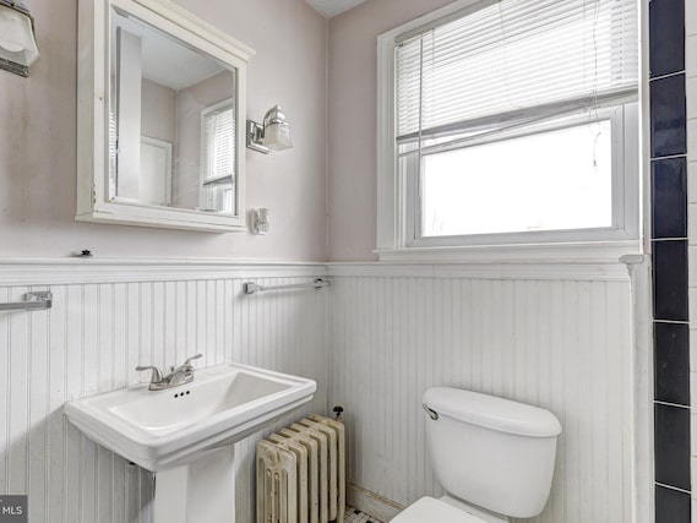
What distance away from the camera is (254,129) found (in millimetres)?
1529

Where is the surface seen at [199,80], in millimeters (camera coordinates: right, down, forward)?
(-542, -657, 1279)

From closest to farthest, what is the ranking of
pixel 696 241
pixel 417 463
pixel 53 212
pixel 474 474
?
pixel 696 241 → pixel 53 212 → pixel 474 474 → pixel 417 463

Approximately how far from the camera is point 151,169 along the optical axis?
1.14 meters

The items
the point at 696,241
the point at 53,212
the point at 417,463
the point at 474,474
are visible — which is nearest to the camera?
the point at 696,241

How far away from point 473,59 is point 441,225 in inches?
28.2

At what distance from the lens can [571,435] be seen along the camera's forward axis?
1.26 m

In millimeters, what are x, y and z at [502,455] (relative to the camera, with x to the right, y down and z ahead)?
(500, 629, 1188)

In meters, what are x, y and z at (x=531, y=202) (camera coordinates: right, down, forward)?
(0.71, -0.23, 1.44)

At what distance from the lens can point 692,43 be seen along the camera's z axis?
29.3 inches

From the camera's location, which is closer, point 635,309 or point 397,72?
point 635,309

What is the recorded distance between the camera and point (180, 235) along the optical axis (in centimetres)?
128

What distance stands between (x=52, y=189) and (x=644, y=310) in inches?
59.4

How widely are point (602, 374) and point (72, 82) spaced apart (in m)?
1.87

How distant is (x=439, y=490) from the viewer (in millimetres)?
1526

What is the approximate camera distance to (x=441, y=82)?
1.64 metres

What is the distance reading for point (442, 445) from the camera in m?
1.33

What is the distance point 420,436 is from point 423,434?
0.06 feet

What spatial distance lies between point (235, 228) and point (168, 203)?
251 mm

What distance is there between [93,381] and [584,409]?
5.15 feet

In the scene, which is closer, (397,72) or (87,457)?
(87,457)

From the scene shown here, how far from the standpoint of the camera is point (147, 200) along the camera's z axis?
111 cm

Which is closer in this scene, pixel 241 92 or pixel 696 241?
pixel 696 241
